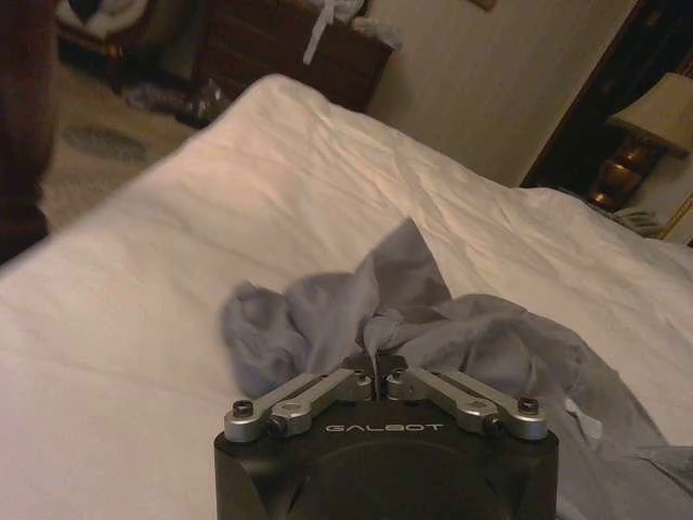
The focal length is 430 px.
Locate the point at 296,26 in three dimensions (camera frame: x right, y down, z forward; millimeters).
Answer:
(-331, -1511, 2688)

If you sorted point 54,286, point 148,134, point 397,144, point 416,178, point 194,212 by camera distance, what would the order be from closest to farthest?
point 54,286 < point 194,212 < point 416,178 < point 397,144 < point 148,134

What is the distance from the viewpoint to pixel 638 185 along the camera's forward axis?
8.315ft

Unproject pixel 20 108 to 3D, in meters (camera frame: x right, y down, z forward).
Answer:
(-0.370, -0.176, 0.477)

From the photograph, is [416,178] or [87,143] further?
[87,143]

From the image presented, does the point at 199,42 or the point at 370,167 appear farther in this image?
the point at 199,42

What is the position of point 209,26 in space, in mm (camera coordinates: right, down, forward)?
(-875, -1503, 2670)

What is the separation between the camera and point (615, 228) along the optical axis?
150.7cm

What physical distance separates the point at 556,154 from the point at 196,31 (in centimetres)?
294.5

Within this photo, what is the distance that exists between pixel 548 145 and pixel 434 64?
3.805 ft

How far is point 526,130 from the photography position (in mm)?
3580

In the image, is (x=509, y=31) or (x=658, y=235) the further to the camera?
(x=509, y=31)

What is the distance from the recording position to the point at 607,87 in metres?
3.246

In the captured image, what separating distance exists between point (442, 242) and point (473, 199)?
515mm

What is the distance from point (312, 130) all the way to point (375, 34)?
2077 mm

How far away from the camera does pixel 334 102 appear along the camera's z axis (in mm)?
2875

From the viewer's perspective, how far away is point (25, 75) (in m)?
0.468

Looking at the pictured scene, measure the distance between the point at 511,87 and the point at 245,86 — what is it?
2091 millimetres

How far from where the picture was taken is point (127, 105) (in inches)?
100.10

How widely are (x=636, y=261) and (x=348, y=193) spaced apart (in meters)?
0.880

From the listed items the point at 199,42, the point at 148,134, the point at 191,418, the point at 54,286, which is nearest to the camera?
the point at 191,418

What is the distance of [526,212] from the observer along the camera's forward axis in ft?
4.569

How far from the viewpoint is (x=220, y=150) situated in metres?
0.678
